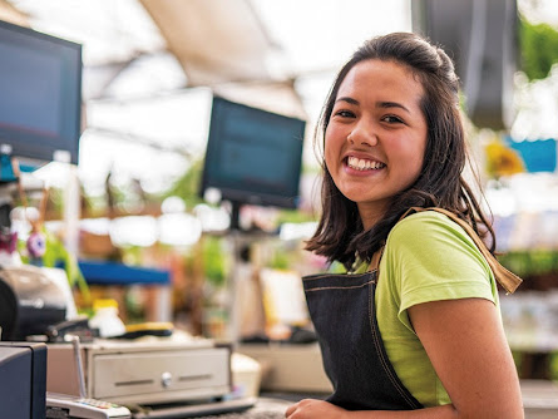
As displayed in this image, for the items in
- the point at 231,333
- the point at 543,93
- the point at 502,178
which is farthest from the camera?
the point at 543,93

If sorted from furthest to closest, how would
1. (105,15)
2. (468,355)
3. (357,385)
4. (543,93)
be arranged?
(105,15)
(543,93)
(357,385)
(468,355)

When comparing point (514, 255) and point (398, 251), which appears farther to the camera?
point (514, 255)

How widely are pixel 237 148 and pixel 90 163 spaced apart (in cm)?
795

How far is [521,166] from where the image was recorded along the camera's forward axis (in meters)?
3.77

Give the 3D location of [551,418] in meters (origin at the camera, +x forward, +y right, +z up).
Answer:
(2.70, 0.89, -0.68)

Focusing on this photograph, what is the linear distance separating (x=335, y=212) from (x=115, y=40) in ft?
25.3

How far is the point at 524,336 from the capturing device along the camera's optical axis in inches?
154

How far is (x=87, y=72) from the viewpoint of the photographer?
363 inches

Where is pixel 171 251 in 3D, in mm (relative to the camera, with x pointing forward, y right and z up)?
(6673, -870, -339)

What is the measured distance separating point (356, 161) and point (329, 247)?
0.78 feet

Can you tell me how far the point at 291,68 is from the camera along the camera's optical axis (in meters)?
8.56

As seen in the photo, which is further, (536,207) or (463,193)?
(536,207)

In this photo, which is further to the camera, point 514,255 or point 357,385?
point 514,255

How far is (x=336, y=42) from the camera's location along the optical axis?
8.73m

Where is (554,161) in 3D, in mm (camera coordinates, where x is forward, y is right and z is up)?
(3679, 1227, 215)

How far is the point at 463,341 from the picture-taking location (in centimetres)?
107

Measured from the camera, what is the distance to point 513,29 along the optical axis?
14.9 feet

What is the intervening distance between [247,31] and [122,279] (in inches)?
74.6

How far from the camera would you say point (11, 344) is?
1262mm

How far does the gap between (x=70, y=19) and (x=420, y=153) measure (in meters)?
8.08

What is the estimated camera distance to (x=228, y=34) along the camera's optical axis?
5231 mm

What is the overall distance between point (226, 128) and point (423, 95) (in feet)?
5.15
